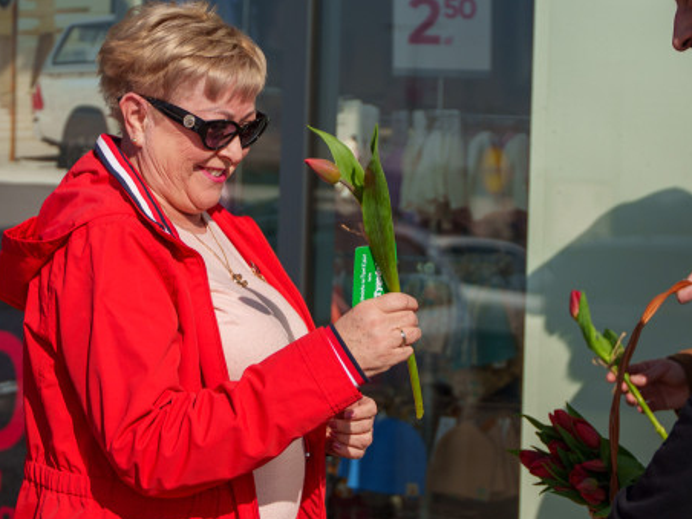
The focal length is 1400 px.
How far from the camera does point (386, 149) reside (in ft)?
13.7

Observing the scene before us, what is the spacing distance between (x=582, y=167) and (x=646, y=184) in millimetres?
181

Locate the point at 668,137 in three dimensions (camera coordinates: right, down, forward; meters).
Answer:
(0.85, -0.32, 3.68)

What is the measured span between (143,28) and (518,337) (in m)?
1.85

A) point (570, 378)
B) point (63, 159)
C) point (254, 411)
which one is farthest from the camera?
point (63, 159)

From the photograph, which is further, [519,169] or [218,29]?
[519,169]

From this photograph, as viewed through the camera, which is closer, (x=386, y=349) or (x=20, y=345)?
(x=386, y=349)

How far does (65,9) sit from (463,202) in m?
1.54

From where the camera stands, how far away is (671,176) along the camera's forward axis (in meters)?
3.67

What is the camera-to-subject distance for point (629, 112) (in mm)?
3723

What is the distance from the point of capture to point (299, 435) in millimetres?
2214

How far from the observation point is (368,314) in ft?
7.33

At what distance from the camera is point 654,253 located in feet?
12.2

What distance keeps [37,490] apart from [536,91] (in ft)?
6.55

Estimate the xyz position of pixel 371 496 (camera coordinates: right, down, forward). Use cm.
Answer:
(8, 71, 425)

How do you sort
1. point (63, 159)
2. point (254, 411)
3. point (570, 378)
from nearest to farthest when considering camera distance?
1. point (254, 411)
2. point (570, 378)
3. point (63, 159)

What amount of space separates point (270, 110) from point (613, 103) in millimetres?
1022

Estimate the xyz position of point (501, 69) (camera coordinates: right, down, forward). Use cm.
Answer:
(44, -54, 399)

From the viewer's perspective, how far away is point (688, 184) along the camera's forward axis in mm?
3655

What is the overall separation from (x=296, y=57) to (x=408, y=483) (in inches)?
51.5

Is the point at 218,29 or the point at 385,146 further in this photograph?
the point at 385,146

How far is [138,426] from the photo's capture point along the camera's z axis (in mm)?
2188

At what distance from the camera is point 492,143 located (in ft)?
13.2
